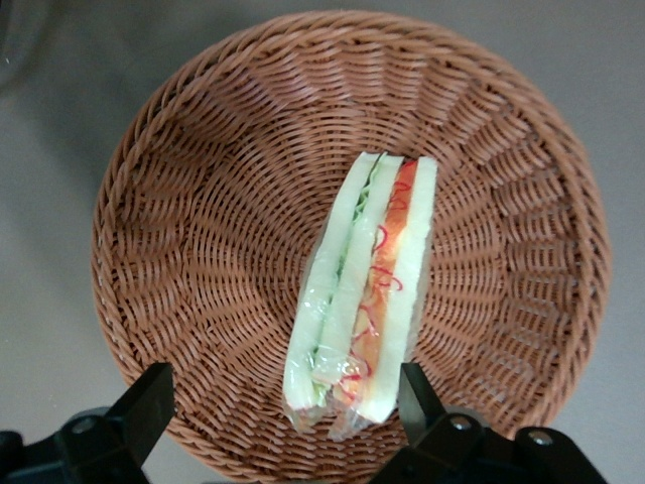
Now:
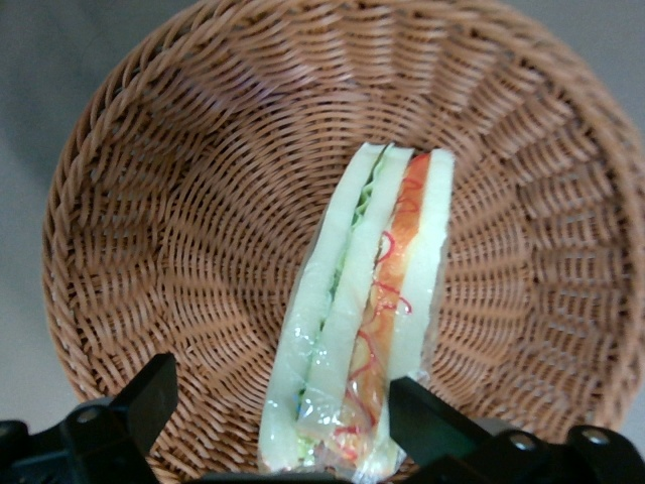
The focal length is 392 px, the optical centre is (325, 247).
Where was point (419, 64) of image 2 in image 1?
[406, 86]
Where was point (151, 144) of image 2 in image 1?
[182, 153]
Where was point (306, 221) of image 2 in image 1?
[311, 218]
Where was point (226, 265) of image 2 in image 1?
[242, 256]
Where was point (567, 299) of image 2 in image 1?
[533, 285]
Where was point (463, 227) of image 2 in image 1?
[444, 223]
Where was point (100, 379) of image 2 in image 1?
[136, 351]
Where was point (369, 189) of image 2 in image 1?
[366, 190]
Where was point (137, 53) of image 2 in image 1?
[175, 80]
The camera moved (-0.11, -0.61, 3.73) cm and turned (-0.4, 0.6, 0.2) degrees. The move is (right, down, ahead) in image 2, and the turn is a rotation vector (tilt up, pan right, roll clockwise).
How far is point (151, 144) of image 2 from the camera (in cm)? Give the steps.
In image 1: (182, 153)
Lens distortion: small
With the camera's turn undone = (182, 153) rotated by (0.4, -0.6, -0.2) degrees = (177, 150)
Shift in x = 177 - 151 = 26 px
Pixels from centre = 177 - 325 = -148 px
Depth = (focal length · move right - pixels from centre · move ahead) / shift = (392 · (-0.11) - (-148) · 3.73) / 26 = (-43.12 - (-552.04)) / 26 = 508.92 / 26 = 19.6 cm
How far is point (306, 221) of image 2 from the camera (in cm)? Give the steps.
In image 1: (311, 218)
Lens distortion: small
With the camera's turn undone = (311, 218) rotated by (0.4, -0.6, -0.2) degrees = (307, 215)
Shift in y = 215 - 221 = -6 px, too small to triangulate
Depth ≈ 21.9 cm
